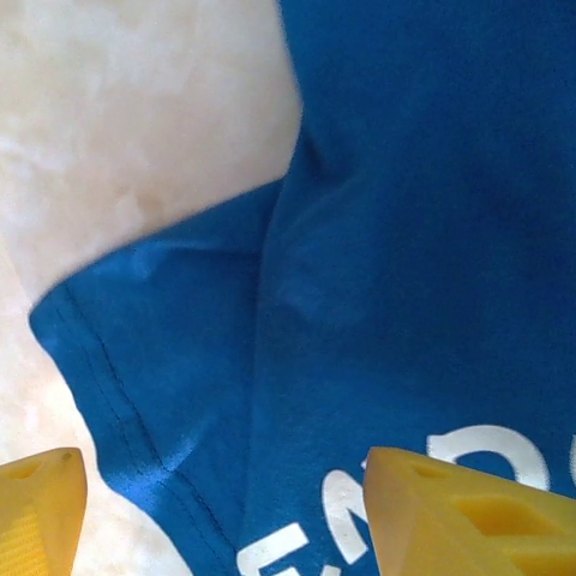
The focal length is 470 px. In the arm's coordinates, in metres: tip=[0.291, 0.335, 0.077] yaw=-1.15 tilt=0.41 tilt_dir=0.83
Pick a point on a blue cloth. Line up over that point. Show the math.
Blue cloth: pixel (402, 294)
Where the gripper would land: (253, 396)
Offset right in the picture ≈ 0.042 m
Offset up in the picture ≈ 0.032 m
Picture right, in the arm's axes = (cos(yaw), sin(yaw)) = (cos(-1.15), sin(-1.15)) = (0.408, -0.913)
Picture up, in the arm's axes = (-sin(yaw), cos(yaw)) = (0.913, 0.408)
Move = offset right × picture right + offset up × picture up = 0.042 × (0.408, -0.913) + 0.032 × (0.913, 0.408) = (0.046, -0.025) m
New position = tip + move = (0.291, 0.335) + (0.046, -0.025) = (0.337, 0.310) m
Distance to move = √(0.046² + (-0.025)²) = 0.052 m
Lined up to begin with (within 0.02 m)? 0.052 ≥ 0.02, so no
